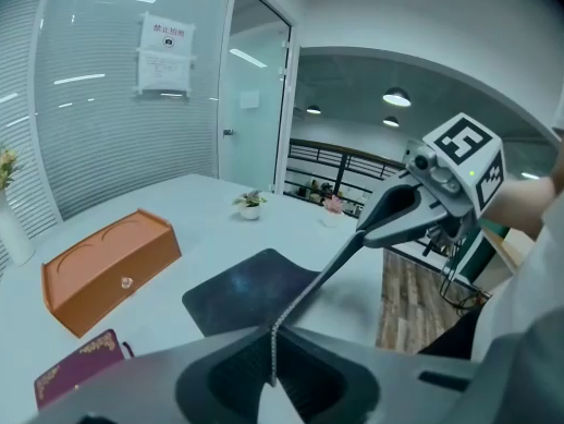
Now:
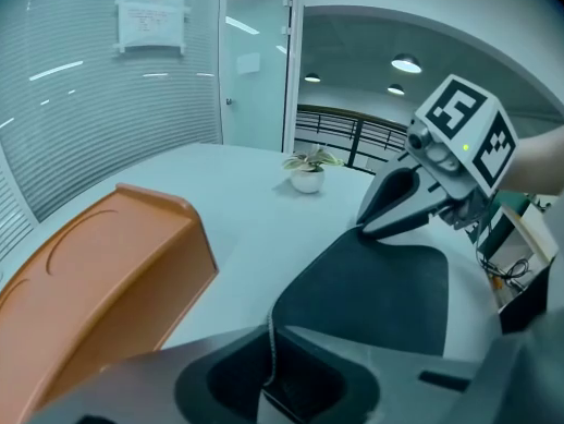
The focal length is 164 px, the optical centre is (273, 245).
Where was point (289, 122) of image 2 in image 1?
[281, 154]
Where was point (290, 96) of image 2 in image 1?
[283, 130]
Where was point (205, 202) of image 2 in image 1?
[186, 221]
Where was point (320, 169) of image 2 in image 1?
[255, 204]
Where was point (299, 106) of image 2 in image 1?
[291, 140]
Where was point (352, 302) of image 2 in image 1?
[236, 272]
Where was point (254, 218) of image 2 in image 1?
[209, 233]
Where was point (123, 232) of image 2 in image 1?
[142, 231]
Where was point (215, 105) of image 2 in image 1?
[213, 137]
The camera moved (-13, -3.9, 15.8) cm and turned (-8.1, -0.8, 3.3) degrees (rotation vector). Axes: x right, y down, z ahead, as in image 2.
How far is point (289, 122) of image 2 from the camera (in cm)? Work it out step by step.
Same point in image 1: (281, 154)
Lens distortion: too large to triangulate
Depth by eye ≈ 154.9 cm
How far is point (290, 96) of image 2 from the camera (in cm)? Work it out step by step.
Same point in image 1: (283, 130)
Lens distortion: too large to triangulate
Depth by eye ≈ 135.2 cm
